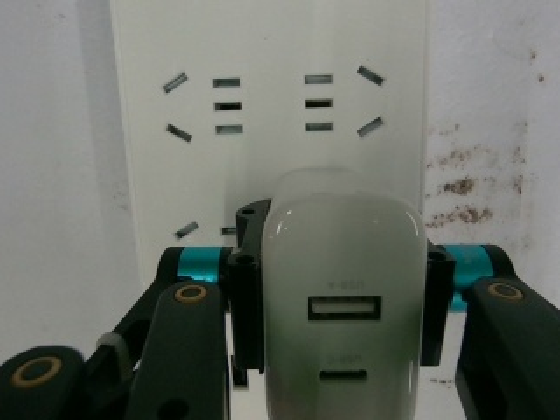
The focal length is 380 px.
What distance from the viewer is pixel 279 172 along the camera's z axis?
10.9 centimetres

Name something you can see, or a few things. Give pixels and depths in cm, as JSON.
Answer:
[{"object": "white charger", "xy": [343, 307], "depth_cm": 7.4}, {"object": "power strip", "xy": [273, 112], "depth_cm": 10.6}]

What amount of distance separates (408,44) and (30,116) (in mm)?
131

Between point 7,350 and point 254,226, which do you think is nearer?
point 254,226

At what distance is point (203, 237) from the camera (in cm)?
11.4

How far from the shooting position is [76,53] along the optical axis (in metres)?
0.133

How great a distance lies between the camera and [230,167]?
4.31 inches

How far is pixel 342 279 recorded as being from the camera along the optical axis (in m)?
0.072

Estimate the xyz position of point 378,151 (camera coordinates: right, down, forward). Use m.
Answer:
(0.028, -0.016, 0.107)

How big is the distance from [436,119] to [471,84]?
0.016 meters

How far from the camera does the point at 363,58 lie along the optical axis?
10.2cm

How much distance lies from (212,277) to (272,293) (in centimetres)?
1.7

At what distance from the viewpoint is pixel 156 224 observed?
0.114 m

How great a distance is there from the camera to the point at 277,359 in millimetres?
77

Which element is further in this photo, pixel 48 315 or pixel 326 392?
pixel 48 315

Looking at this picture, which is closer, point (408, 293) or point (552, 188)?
point (408, 293)

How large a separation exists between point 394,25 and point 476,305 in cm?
7.4

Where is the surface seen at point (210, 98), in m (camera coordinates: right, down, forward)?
(-0.019, -0.031, 0.106)
